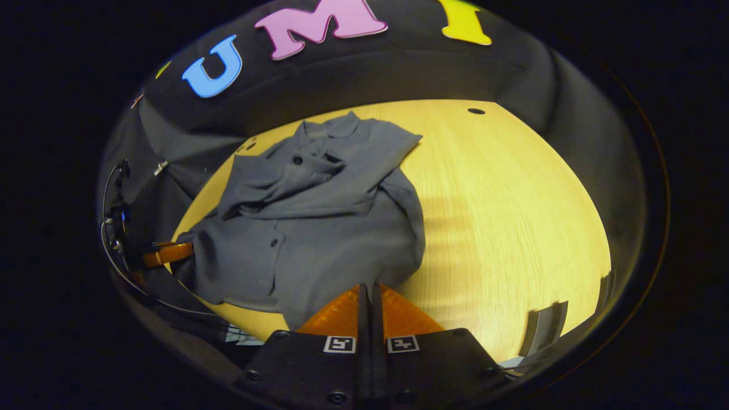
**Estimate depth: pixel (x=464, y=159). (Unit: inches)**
11

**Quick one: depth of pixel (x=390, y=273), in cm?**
18

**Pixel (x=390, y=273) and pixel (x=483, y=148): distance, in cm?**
31

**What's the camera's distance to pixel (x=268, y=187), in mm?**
271

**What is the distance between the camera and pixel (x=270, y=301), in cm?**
18

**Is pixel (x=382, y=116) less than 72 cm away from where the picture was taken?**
yep

